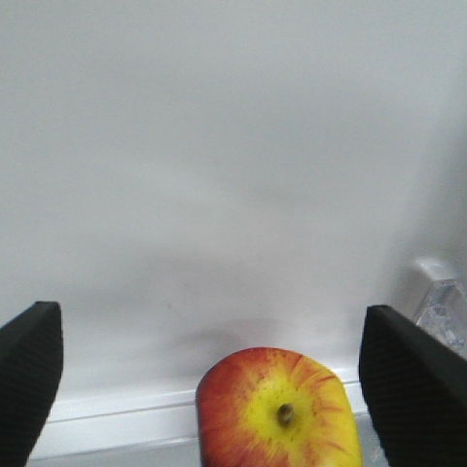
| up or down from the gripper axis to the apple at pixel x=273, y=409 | Down. |
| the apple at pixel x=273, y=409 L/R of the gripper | Right. |
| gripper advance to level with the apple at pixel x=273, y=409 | 0.049 m. |
